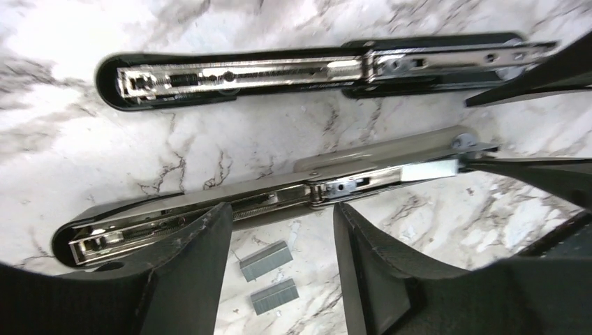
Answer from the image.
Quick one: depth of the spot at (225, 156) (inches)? ~7.5 in.
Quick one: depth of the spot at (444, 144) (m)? ~0.227 m.
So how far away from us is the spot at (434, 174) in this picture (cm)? ~20.0 cm.
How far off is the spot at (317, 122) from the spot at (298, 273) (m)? ~0.113 m.
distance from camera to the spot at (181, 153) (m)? ~0.183 m.
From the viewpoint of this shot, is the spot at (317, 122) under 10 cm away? Nope.
